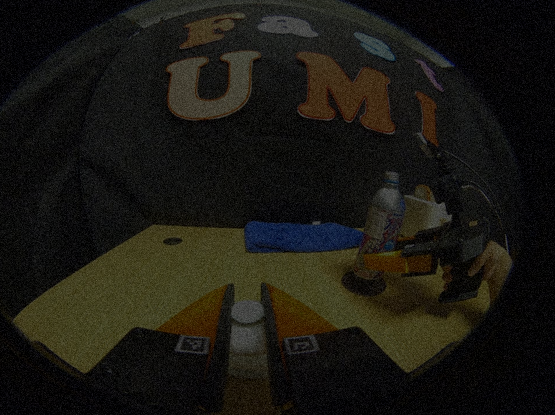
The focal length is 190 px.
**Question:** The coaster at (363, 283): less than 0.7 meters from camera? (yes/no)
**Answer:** yes

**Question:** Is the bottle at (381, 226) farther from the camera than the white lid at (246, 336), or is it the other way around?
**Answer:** bottle

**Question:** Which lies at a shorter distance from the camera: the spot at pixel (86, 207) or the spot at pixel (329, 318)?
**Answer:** spot at pixel (329, 318)

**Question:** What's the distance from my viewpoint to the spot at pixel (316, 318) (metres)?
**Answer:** 0.092

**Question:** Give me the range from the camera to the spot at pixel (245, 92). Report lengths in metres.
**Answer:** 0.450

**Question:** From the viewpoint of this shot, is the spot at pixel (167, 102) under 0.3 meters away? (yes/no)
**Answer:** no

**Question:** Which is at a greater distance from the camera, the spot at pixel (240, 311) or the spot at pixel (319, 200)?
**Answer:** spot at pixel (319, 200)

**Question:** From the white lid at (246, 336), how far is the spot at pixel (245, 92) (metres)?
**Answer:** 0.611

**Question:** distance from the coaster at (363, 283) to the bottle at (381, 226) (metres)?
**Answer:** 0.136

